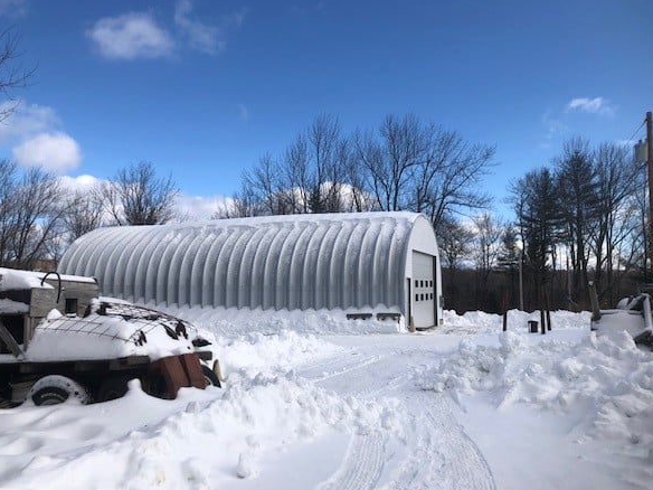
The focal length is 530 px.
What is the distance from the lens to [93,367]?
22.1ft

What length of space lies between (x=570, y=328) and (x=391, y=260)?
22.0 ft

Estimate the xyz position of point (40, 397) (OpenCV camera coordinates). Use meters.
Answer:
(-3.60, 1.93, 6.66)

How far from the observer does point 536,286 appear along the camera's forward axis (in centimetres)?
4395

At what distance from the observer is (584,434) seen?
566 cm

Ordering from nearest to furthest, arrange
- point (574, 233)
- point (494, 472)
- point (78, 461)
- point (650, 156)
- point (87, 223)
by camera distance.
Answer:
point (78, 461) → point (494, 472) → point (650, 156) → point (574, 233) → point (87, 223)

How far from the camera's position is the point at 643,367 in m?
7.08

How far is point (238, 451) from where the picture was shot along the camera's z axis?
5.13 metres

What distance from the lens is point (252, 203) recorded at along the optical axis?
162ft

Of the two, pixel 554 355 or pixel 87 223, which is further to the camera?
pixel 87 223

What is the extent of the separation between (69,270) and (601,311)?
24.1 m

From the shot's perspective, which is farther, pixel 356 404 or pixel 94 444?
pixel 356 404

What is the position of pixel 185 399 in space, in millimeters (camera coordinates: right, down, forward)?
(-1806, 1978, 6746)

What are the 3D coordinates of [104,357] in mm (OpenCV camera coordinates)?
(-2830, 1434, 6740)

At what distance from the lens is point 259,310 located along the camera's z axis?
70.9ft

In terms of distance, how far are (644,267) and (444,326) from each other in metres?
12.9

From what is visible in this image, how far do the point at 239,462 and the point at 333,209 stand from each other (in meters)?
39.5

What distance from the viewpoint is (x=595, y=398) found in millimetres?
6340

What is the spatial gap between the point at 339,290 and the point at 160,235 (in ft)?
35.3

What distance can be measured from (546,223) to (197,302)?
105 ft

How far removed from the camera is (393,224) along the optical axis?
890 inches

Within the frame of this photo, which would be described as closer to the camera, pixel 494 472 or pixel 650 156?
pixel 494 472

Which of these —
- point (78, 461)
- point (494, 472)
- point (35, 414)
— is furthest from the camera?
point (35, 414)
